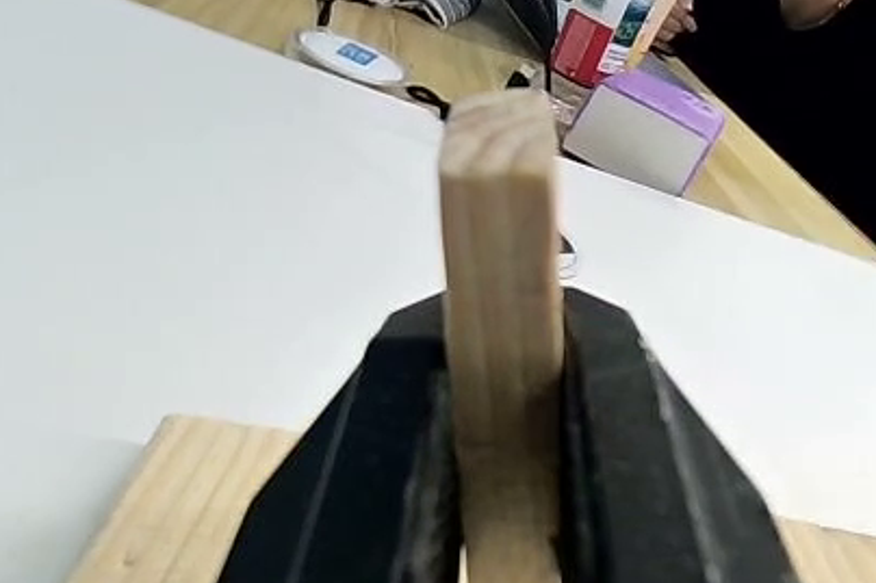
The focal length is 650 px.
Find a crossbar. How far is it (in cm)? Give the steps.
Pixel: (499, 183)
Edges: (449, 404), (558, 401)
Apparent size = √((558 - 449)² + (404 - 401)²) = 109 px
Actual size ≈ 1.1 cm
Depth = focal length × actual size / apparent size = 650 × 1.1 / 109 = 6.6 cm
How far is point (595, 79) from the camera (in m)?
0.612
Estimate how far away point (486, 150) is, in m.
0.062
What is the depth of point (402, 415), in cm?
6.3
